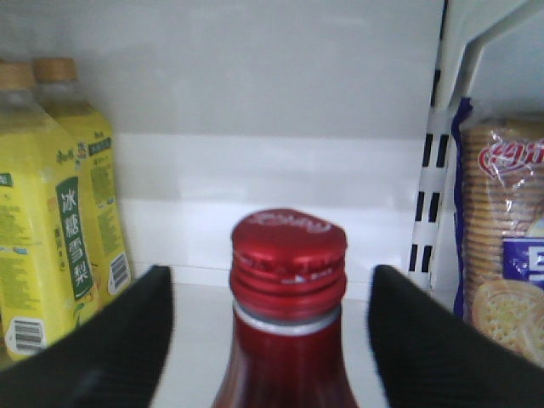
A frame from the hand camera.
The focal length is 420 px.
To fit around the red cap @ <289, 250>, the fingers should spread 1.0 in.
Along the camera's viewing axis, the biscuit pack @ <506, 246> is 10.3 in out.
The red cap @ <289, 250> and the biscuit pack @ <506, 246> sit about 8.9 in from each other.
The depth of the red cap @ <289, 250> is 3.4 in.
